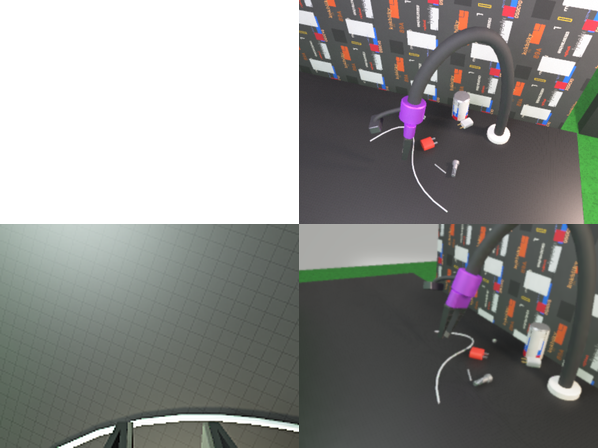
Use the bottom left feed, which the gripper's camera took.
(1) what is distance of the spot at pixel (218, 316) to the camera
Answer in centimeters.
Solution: About 21 centimeters from the camera.
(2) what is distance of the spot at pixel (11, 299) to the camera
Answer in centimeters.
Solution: About 24 centimeters from the camera.
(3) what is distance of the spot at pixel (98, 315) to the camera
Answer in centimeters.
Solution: About 23 centimeters from the camera.
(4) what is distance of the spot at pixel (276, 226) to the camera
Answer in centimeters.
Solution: About 19 centimeters from the camera.
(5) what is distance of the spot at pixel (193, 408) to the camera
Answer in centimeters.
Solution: About 23 centimeters from the camera.
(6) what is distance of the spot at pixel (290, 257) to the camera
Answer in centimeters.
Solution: About 20 centimeters from the camera.
